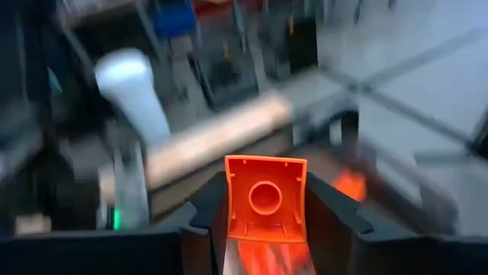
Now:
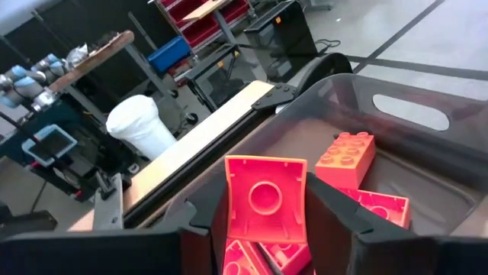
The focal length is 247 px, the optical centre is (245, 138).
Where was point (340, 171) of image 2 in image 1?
hidden
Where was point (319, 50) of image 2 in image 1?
[319, 62]
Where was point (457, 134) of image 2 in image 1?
[423, 203]
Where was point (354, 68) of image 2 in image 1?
[346, 90]
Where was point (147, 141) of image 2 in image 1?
[134, 102]
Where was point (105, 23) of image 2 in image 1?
out of view
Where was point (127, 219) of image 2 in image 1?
[151, 191]
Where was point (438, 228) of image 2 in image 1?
hidden
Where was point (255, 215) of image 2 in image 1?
moved
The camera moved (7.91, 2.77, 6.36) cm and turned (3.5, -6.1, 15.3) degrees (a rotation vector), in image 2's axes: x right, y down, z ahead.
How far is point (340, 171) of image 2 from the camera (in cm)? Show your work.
Match in image 1: hidden, so can't triangulate
Depth by eye ≈ 18.7 cm
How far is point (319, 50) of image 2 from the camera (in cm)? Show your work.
Match in image 1: (319, 62)
Lens distortion: small
With the camera's turn undone = (319, 62) rotated by (-3.5, 6.1, -15.3) degrees = (325, 55)
Shift in x = 325 − 319 = 6 px, too small to triangulate
Depth by eye ≈ 225.9 cm
